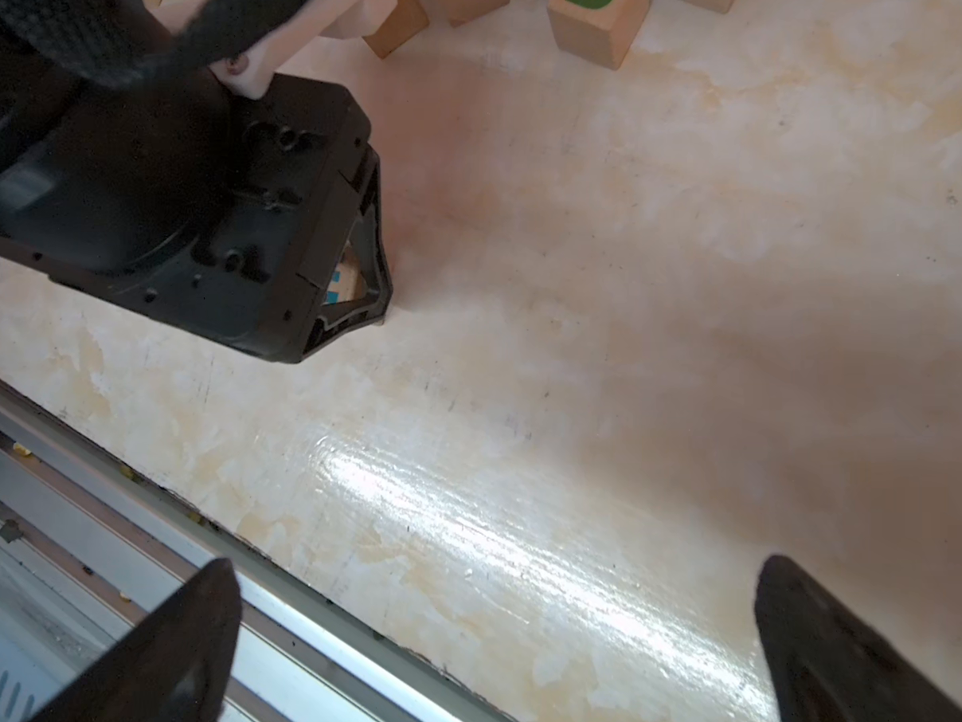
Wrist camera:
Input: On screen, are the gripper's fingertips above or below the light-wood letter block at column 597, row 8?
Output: below
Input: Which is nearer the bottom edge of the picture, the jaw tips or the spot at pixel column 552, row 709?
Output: the spot at pixel column 552, row 709
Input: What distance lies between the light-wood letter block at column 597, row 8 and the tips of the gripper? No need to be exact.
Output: about 0.19 metres
